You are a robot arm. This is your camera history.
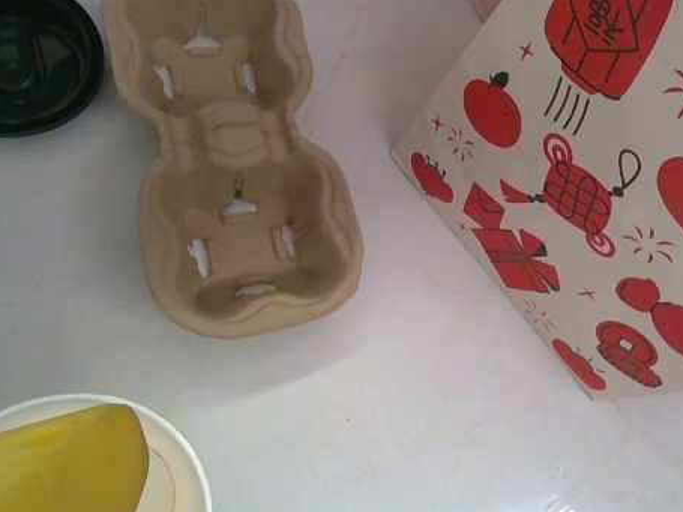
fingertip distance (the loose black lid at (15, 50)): 33.8 cm
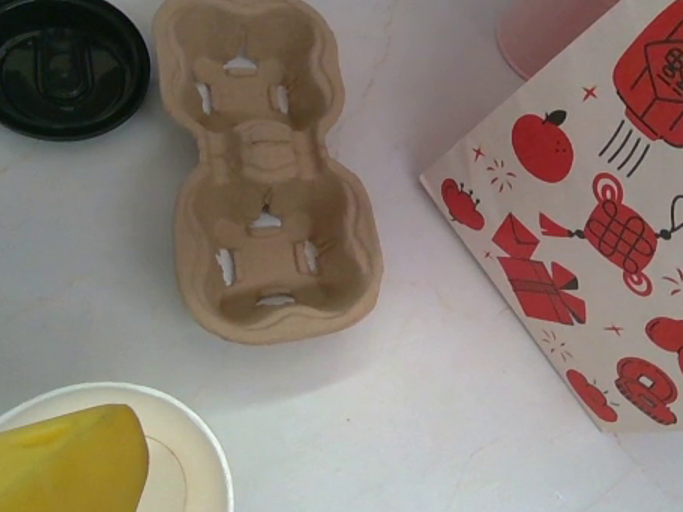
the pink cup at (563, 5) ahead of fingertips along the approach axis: 36.2 cm
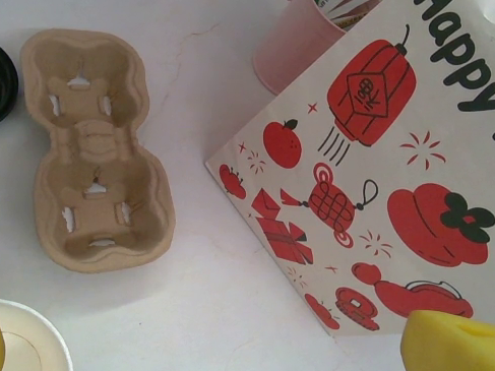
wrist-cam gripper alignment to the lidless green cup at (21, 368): Left 12.4 cm and down 16.6 cm
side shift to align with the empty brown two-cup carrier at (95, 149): Left 8.2 cm
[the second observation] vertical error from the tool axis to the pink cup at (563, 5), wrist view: Up 2.6 cm
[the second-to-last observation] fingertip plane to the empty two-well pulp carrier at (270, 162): 23.3 cm
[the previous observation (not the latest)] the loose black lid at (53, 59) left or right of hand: Left
